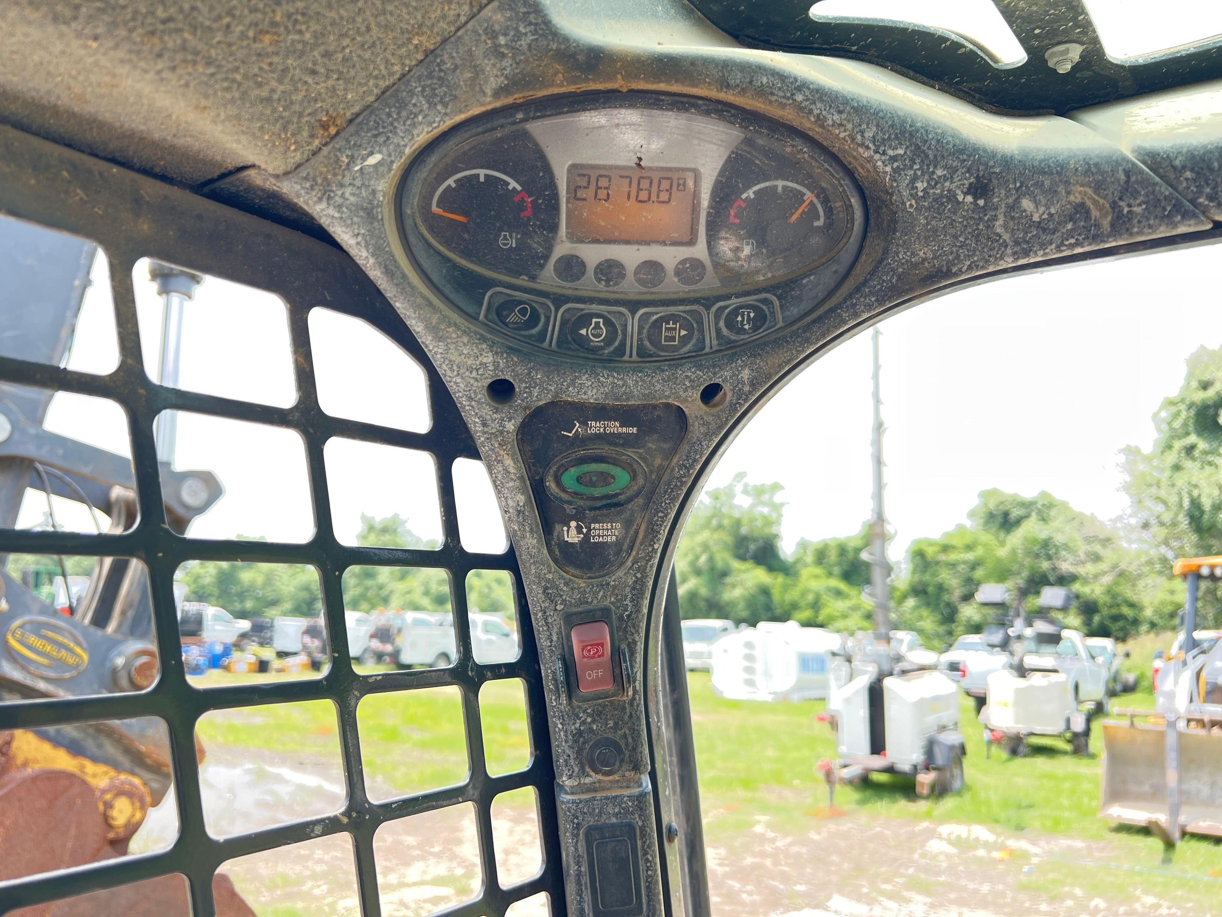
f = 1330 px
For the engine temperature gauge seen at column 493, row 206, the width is 2.3 inches.
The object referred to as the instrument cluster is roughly 7.7 inches long.
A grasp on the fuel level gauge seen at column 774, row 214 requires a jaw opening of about 2.4 inches.
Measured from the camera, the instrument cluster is 22.0 inches away.
